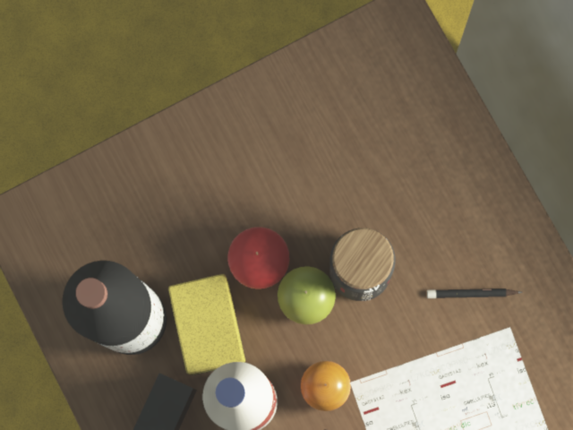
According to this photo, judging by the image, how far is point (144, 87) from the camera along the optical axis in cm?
243.1

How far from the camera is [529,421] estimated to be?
1.709 meters

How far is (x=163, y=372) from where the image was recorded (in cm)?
173.1

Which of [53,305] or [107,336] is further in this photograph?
[53,305]

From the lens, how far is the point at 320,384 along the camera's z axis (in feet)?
5.472

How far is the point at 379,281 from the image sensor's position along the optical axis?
161.8cm

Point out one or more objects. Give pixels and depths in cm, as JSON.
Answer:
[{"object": "sponge", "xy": [206, 324], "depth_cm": 170.1}, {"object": "bottle", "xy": [239, 397], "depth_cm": 142.4}]

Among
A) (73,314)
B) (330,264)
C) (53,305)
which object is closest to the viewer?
(73,314)

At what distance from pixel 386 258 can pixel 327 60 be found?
0.308 meters

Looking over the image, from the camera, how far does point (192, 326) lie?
66.99 inches

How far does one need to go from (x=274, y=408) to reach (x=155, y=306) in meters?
0.191

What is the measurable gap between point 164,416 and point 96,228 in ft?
0.852

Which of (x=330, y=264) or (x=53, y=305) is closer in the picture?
(x=330, y=264)

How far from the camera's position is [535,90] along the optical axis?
2.041m

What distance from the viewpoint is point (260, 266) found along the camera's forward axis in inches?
66.17

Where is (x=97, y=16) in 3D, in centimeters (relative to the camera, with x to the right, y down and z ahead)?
(-33.4, -35.0, 245.5)

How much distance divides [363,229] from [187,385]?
297mm

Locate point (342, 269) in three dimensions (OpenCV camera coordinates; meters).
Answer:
(0.065, 0.063, 1.621)
